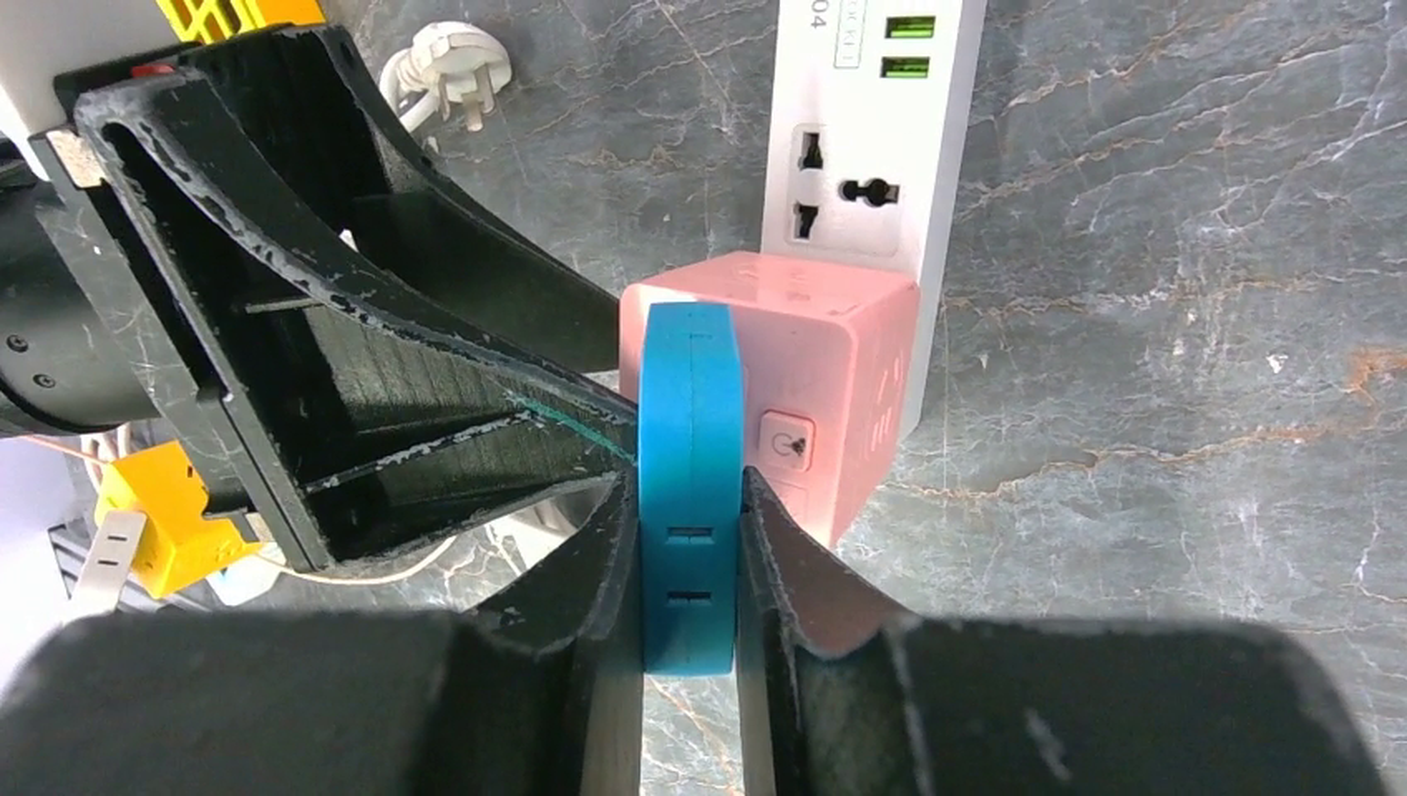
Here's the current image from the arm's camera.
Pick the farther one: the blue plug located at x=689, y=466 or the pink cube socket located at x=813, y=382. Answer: The pink cube socket.
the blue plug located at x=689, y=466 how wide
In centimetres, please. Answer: Roughly 1.6 cm.
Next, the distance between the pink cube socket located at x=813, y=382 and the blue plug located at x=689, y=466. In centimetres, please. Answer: Roughly 5.0 cm.
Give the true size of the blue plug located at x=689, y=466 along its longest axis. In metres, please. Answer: Roughly 0.070 m.
